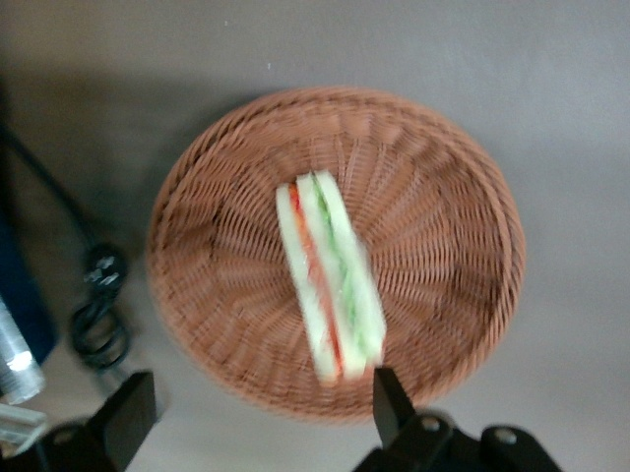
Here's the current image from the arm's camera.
In this photo, does the surface at (377, 356) lie less than 30 centimeters from the point the shot was taken from? Yes or no?
yes
For this image, determine the depth of the surface at (452, 449). In centimeters, please.
approx. 9.9 centimeters
How much more distant than the surface at (487, 203) is the surface at (547, 418) in centimeters?
approx. 11.6 centimeters
Tell me the distance between the surface at (452, 449) and the surface at (135, 366). In centimeters, please.
approx. 38.0 centimeters
what is distance of the surface at (135, 366) to the camera
In centimeters, please.
approx. 39.6 centimeters
What is the distance between the camera and the surface at (272, 385) in centimeters?
approx. 34.9 centimeters
Along the viewing direction, how far away is the surface at (195, 304) in centimeters?
approx. 32.6 centimeters
